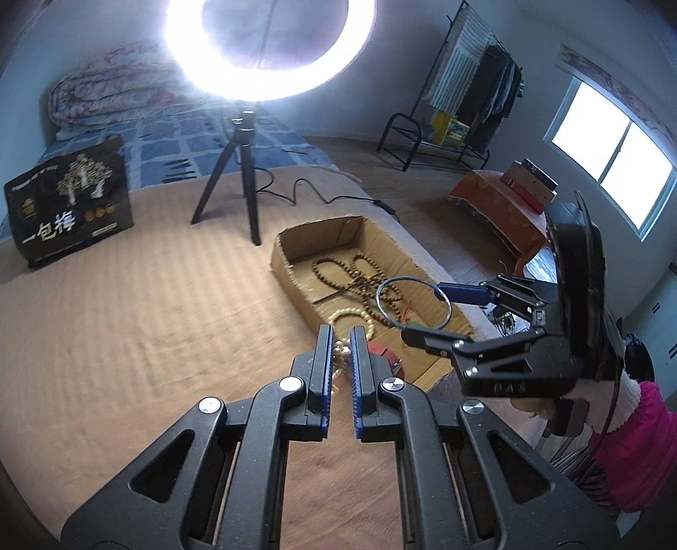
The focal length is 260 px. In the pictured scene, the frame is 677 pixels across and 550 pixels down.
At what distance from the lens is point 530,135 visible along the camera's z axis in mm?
2077

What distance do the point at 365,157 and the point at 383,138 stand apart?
29.4 centimetres

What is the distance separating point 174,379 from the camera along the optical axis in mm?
217

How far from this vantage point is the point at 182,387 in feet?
0.71

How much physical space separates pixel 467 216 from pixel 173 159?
5.577ft

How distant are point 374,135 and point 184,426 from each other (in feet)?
7.79

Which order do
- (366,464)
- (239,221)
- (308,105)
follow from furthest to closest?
(308,105) → (239,221) → (366,464)

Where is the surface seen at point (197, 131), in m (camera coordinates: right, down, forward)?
(-0.457, -0.438, 0.667)

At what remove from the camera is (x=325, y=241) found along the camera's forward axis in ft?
1.34

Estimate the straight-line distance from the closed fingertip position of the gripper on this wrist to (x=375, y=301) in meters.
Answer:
0.25

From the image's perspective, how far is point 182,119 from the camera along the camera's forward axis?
2.330 ft

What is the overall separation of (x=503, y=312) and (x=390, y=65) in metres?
1.91

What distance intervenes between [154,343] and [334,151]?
1.71 metres

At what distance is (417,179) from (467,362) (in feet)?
6.02

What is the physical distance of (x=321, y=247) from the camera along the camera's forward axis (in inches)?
16.10

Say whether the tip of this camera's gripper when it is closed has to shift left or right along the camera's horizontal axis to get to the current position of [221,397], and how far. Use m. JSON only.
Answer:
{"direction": "left", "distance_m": 0.122}

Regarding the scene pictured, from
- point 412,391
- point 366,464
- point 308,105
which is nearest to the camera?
point 412,391

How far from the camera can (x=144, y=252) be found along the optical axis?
308 millimetres

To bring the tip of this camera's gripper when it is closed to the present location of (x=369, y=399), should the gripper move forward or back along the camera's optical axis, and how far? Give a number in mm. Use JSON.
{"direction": "back", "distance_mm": 55}

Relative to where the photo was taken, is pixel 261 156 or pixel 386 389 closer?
pixel 386 389

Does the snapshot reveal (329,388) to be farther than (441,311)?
No

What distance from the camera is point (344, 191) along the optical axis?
1.954 ft

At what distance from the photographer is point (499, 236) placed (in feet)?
4.90

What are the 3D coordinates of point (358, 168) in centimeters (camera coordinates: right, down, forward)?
(11.8, -62.8, 157.2)

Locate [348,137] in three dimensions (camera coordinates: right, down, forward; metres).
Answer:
(0.069, -1.065, 1.953)

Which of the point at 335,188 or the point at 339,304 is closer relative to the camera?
the point at 339,304

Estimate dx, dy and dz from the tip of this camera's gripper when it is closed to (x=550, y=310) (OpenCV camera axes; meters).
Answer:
(0.162, -0.002, 0.019)
